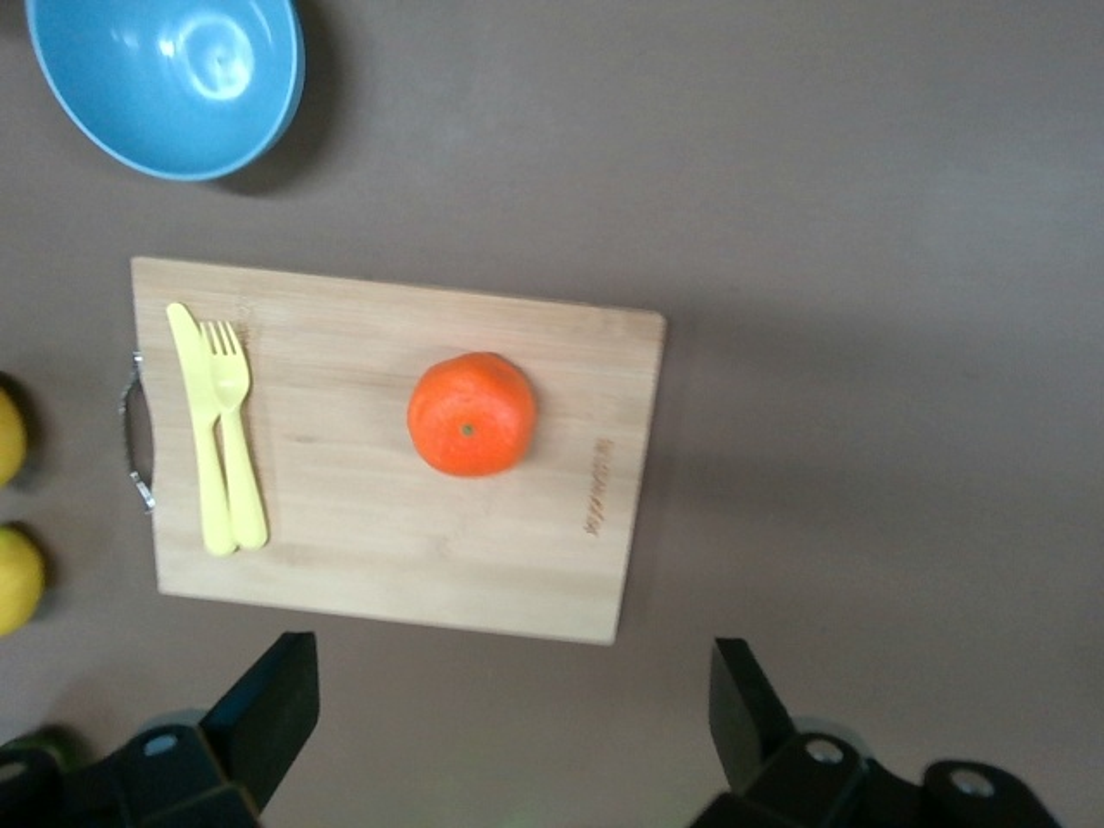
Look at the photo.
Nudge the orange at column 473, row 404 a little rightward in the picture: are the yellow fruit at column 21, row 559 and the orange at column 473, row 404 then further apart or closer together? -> further apart
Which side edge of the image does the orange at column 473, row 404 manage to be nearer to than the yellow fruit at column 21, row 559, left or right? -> right
